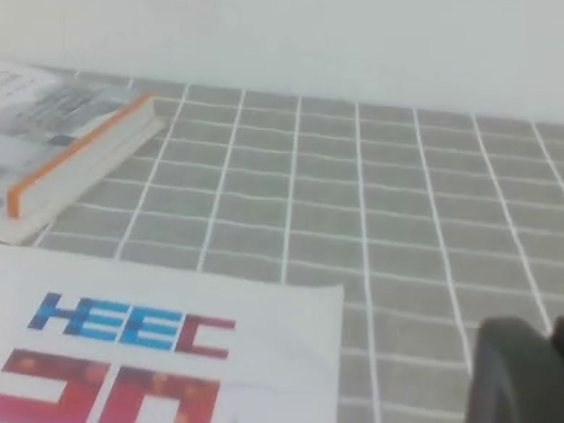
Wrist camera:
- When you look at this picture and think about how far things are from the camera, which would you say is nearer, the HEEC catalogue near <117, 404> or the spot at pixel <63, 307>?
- That's the HEEC catalogue near <117, 404>.
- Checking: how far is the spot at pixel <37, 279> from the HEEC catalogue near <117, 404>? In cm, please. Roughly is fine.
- The distance is about 11 centimetres.
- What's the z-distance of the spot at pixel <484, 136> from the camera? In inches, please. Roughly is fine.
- 29 inches or so.
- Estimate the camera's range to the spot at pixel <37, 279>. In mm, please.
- It's about 464 millimetres away.
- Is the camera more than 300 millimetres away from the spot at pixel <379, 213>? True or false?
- True.
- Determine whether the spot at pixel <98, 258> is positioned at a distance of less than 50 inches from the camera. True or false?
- True.
